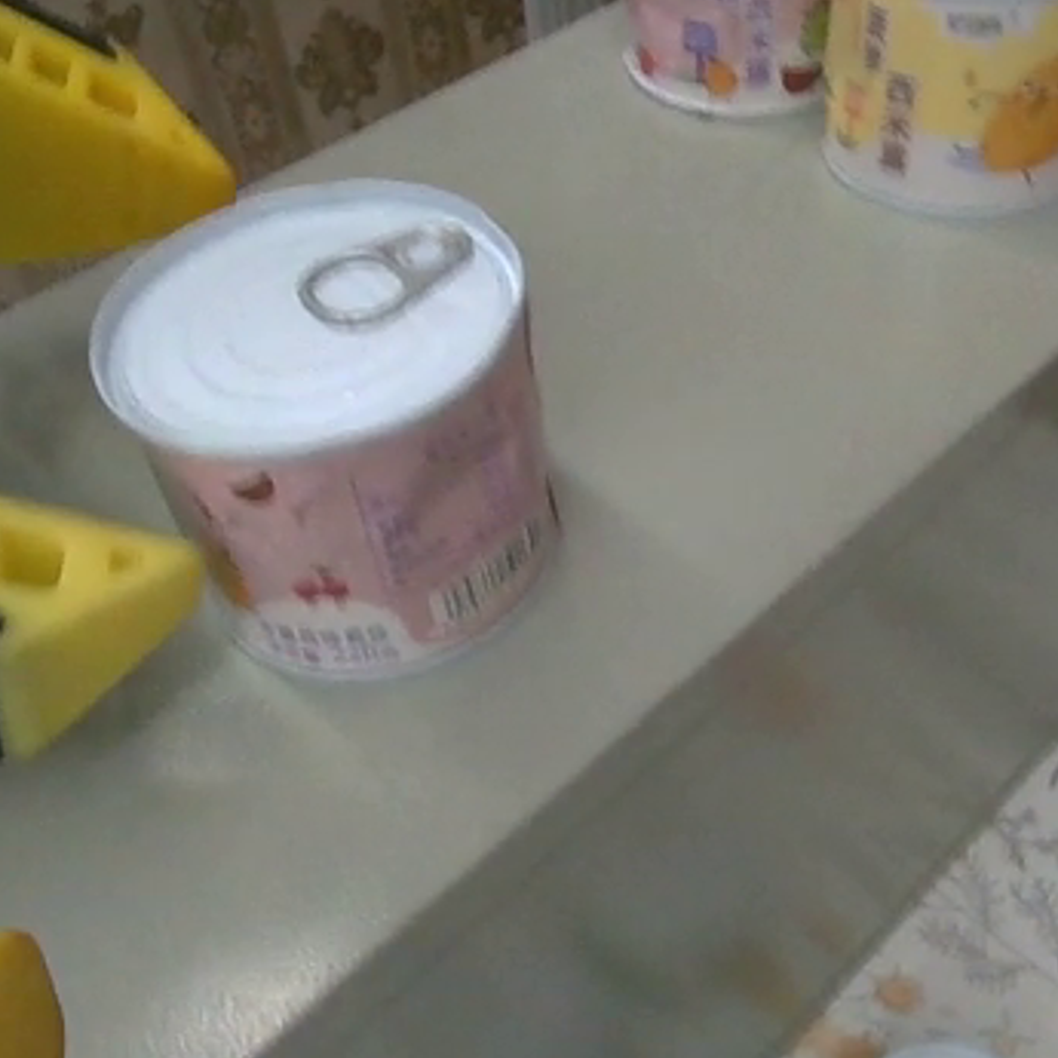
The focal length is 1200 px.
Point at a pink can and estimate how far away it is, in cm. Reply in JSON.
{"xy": [338, 421], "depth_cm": 18.9}
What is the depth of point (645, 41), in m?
0.358
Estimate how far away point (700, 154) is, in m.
0.345
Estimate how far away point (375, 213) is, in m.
0.227
